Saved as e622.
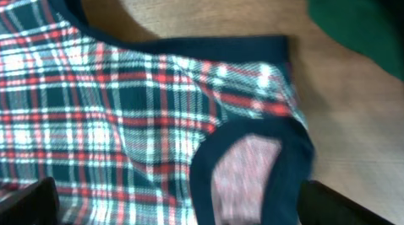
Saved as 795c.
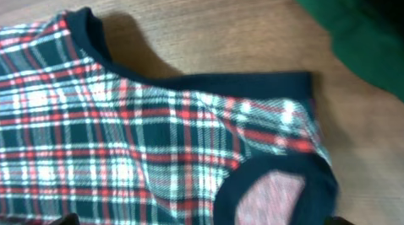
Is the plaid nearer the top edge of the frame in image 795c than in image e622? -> no
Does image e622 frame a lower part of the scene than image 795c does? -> yes
